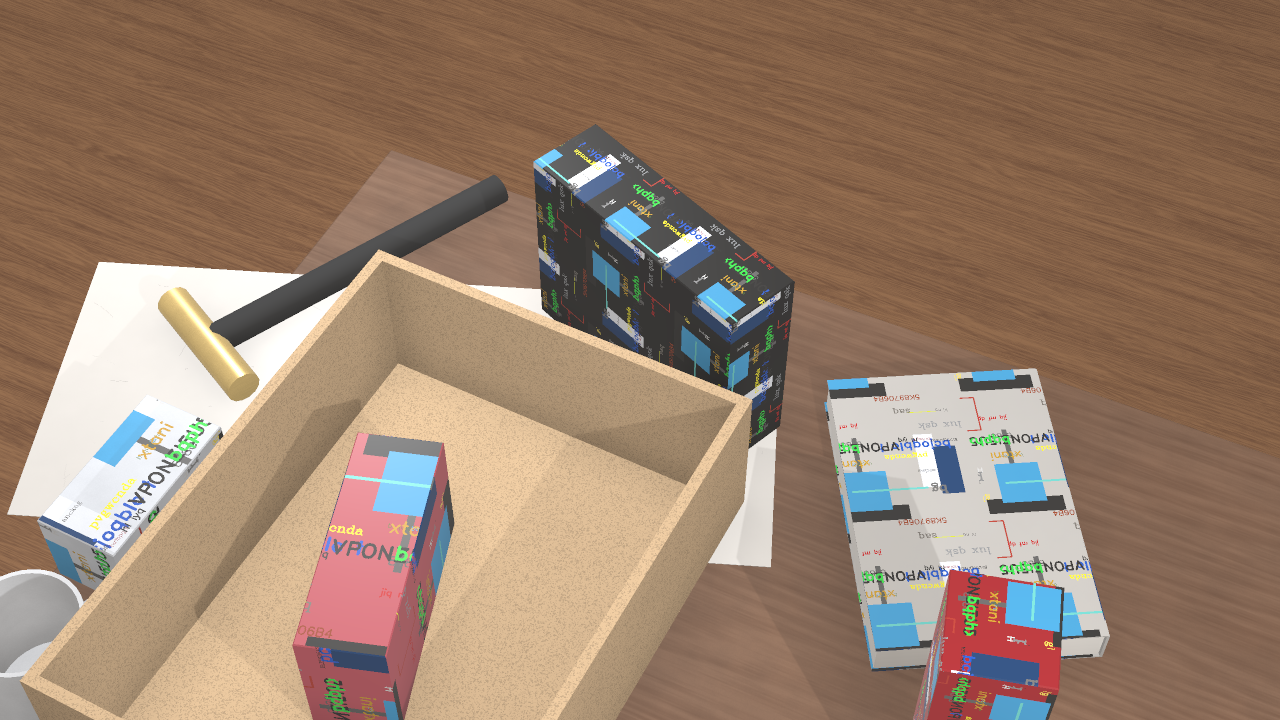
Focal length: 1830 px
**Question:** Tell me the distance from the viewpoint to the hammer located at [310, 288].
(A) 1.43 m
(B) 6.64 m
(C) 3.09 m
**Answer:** A

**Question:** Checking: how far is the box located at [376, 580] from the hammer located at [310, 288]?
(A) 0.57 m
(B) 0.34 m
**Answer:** B

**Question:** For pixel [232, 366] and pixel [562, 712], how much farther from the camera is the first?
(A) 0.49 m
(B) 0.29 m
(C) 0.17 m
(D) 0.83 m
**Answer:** B

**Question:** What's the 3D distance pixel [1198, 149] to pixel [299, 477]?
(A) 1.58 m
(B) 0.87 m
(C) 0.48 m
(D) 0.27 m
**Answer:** A

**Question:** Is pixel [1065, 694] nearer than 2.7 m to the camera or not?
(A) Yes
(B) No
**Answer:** A

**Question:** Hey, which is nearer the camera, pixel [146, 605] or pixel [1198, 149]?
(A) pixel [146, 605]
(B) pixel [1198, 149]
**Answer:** A

